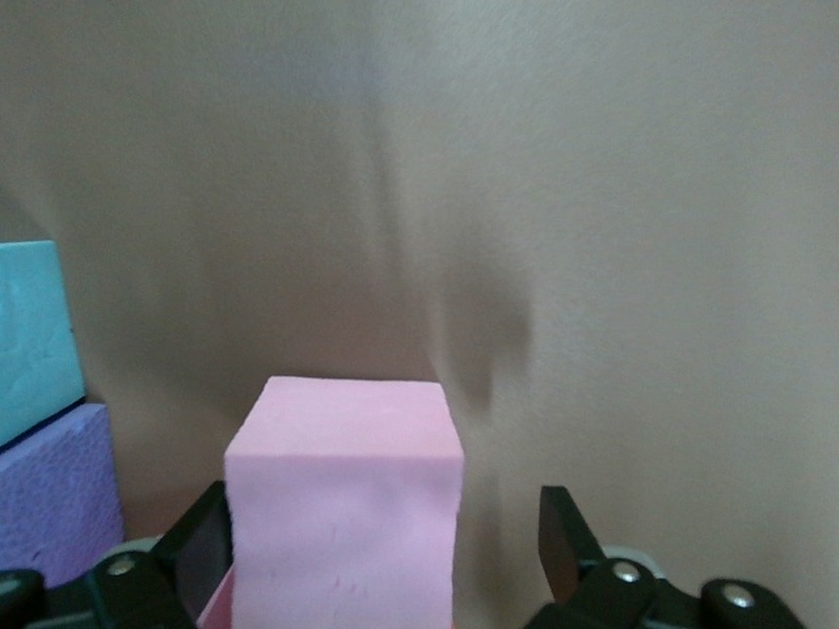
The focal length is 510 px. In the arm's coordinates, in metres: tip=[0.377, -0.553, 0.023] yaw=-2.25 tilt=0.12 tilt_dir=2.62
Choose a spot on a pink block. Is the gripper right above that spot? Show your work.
Pink block: pixel (346, 513)
Spot straight below the gripper: (391, 512)
Gap right in the picture ≈ -0.009 m
Gap up in the picture ≈ 0.018 m
Picture right, in the arm's axes = (cos(yaw), sin(yaw)) = (cos(-2.25), sin(-2.25)) = (-0.628, -0.778)
Picture up, in the arm's axes = (-sin(yaw), cos(yaw)) = (0.778, -0.628)
Move = gap right × picture right + gap up × picture up = -0.009 × (-0.628, -0.778) + 0.018 × (0.778, -0.628) = (0.020, -0.004) m
New position = tip + move = (0.377, -0.553) + (0.020, -0.004) = (0.397, -0.557) m
Distance to move = √(0.020² + (-0.004)²) = 0.02040 m
Lined up (within 0.02 m)? 0.02040 ≥ 0.02, so no
